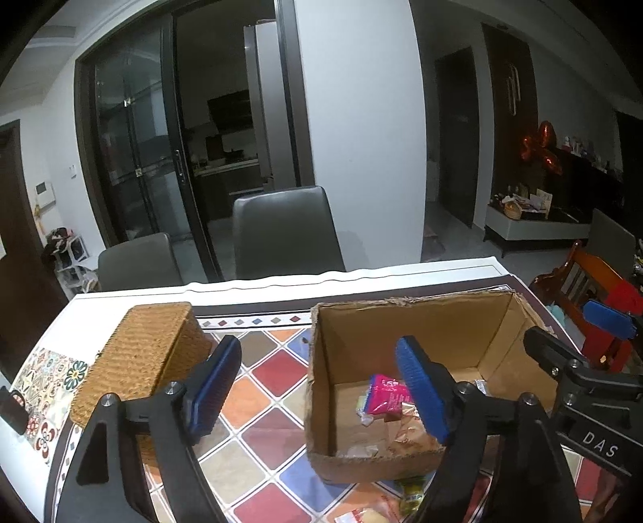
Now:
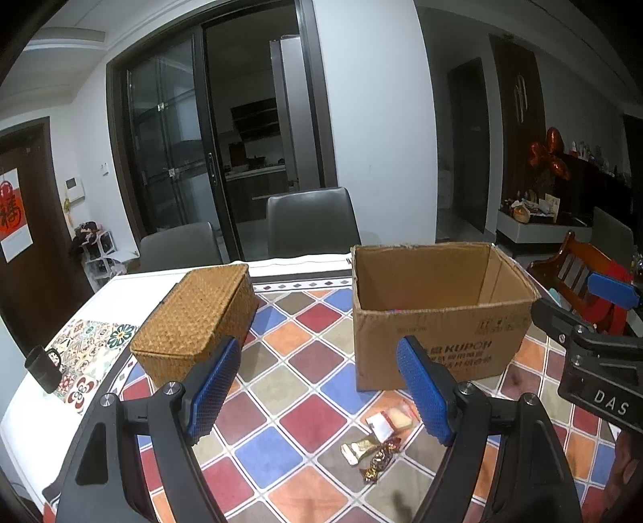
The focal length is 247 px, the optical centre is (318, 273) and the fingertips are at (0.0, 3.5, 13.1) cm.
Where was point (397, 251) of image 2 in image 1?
[382, 309]
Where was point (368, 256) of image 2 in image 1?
[338, 317]
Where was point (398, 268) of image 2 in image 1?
[382, 329]
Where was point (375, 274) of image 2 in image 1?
[348, 337]
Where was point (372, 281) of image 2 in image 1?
[344, 344]
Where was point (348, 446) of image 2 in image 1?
out of view
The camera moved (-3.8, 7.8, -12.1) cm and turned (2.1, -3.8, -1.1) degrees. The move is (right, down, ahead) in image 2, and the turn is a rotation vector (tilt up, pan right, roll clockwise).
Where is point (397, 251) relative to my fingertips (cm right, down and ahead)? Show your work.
In image 1: (382, 309)
Lens distortion: small
Corrected for the turn = (382, 309) rotated by (-2.1, 3.8, 1.1) degrees = (399, 321)
Shift in y = 321 - 251 = 70 px
Pixels from centre = 321 - 273 = 48 px
Depth = (focal length * move down - pixels from centre * move ahead) / shift = (247 * 7.8 - 48 * (-12.1)) / 70 = (1926.6 - (-580.8)) / 70 = 2507.4 / 70 = 35.8 cm
Right of the camera: about 12.0 cm
Down from the camera: about -3.3 cm
Offset = (right, down, depth) - fingertips = (12.0, -3.3, 35.8) - (0.0, 3.5, 13.1) = (12.0, -6.8, 22.7) cm
Between the fingers? no
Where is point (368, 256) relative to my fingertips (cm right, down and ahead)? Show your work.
In image 1: (338, 317)
Lens distortion: small
Corrected for the turn = (338, 317) rotated by (-2.1, 3.8, 1.1) degrees = (354, 327)
Shift in y = 327 - 256 = 71 px
Pixels from centre = 327 - 273 = 54 px
Depth = (focal length * move down - pixels from centre * move ahead) / shift = (247 * 7.8 - 54 * (-12.1)) / 71 = (1926.6 - (-653.4)) / 71 = 2580 / 71 = 36.3 cm
Right of the camera = (x - centre x) * depth / focal length = (368 - 318) * 36.3 / 247 = 7.3 cm
Down from the camera = (y - centre y) * depth / focal length = (256 - 273) * 36.3 / 247 = -2.5 cm
Offset = (right, down, depth) - fingertips = (7.3, -2.5, 36.3) - (0.0, 3.5, 13.1) = (7.3, -6.0, 23.2) cm
Between the fingers? no
